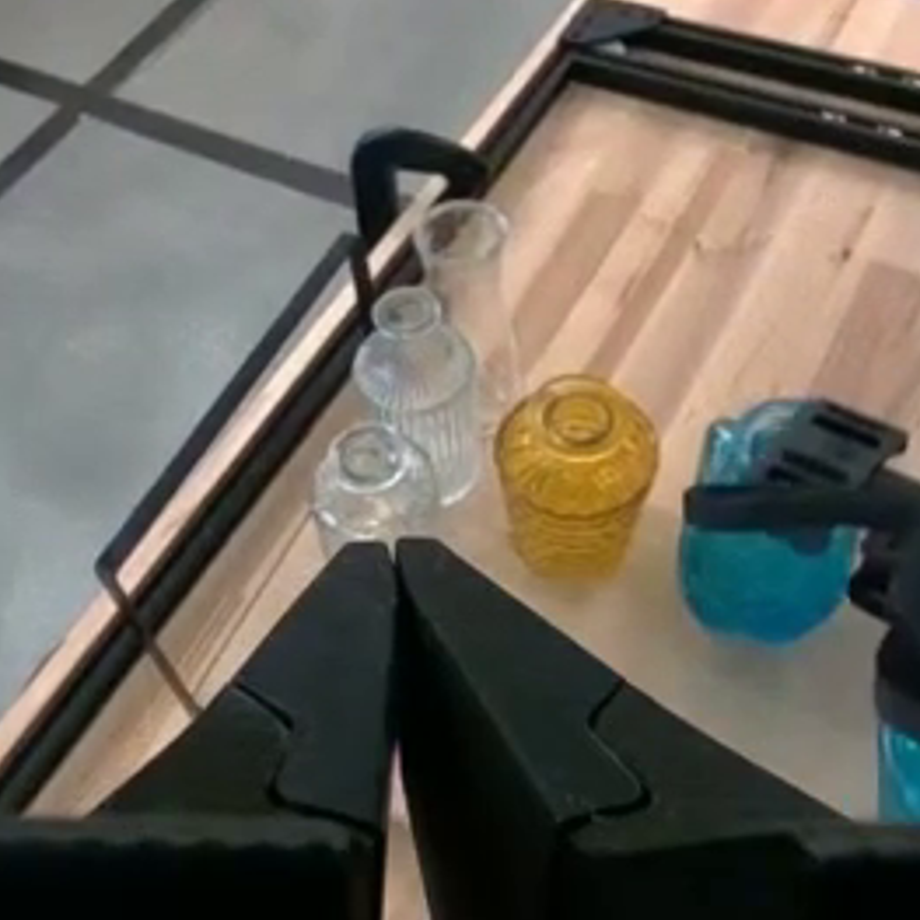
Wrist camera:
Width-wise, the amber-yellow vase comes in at 0.068 m.
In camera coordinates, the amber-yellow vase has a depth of 0.490 m.
